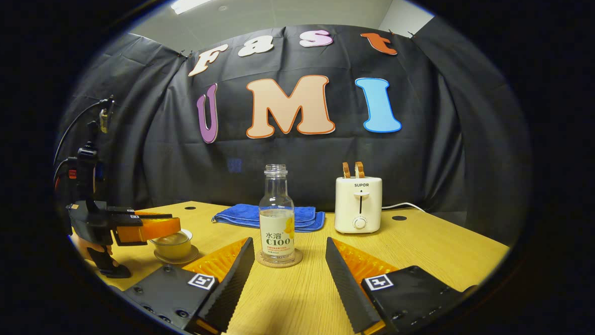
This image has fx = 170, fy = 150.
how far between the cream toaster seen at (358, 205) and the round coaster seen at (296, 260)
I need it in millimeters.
206 mm

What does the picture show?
A gripper faces a bottle on a wooden table, with a toaster, a cloth and a cup nearby in front of a black curtain.

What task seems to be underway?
Picking up the bottle

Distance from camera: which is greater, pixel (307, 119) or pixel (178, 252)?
Pixel (307, 119)

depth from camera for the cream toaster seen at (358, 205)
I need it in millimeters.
360 mm

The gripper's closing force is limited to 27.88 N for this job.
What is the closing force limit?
The closing force limit is 27.88 N.

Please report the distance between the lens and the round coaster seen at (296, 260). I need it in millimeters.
253 mm

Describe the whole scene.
A wooden table holds a clear bottle, a cream toaster with two slices sticking out, a folded blue cloth and a cup on a saucer. Two gripper fingers reach in from the bottom, and a black and orange robotic device stands on the left. Behind the table, a black curtain carries colourful letters spelling "Fast UMI".

